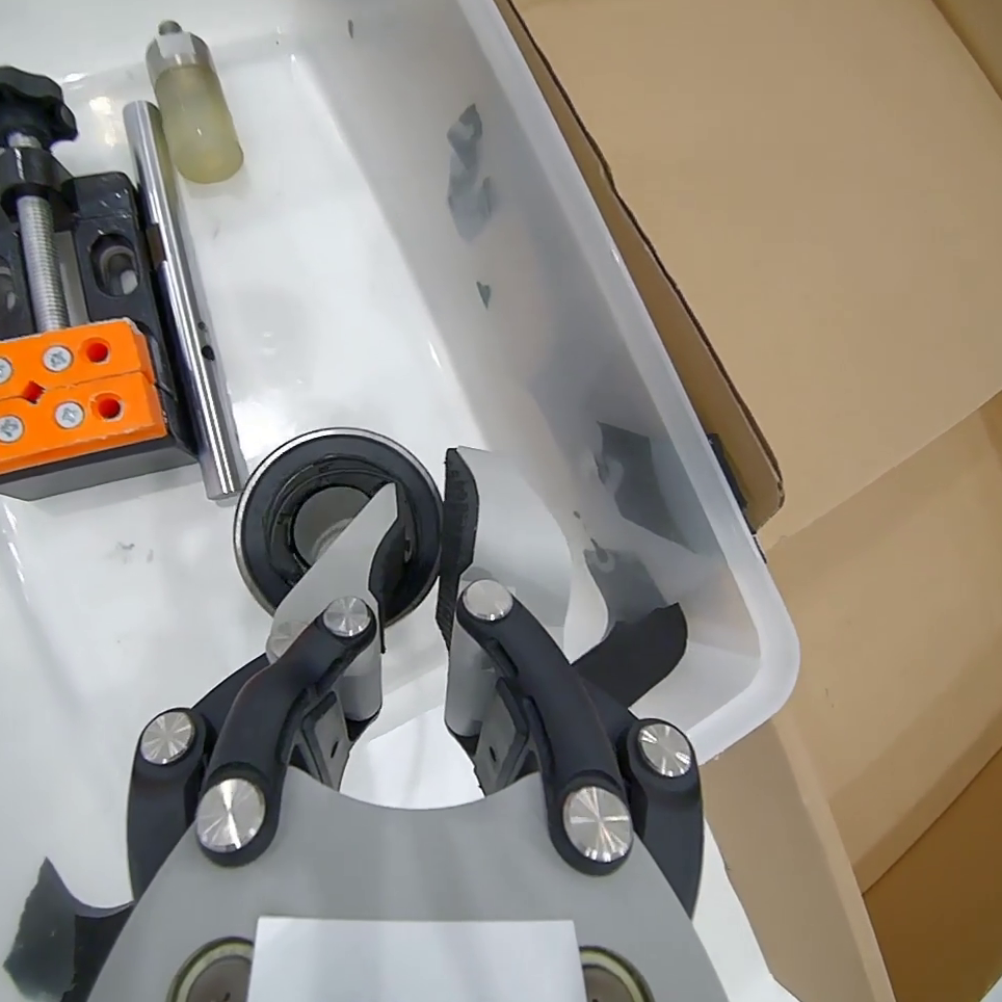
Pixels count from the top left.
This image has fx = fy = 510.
gripper aperture needed for the metal stud @ 194,127? Give it in centimetres. Answer in JSON.
Answer: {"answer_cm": 2.4}
How long is the metal stud @ 194,127 in reality? Give it in centimetres. Answer in JSON.
Answer: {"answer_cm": 6.5}
distance camera the steel rod @ 178,297
Give it in centimetres. Answer in JSON.
Answer: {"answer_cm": 17.9}
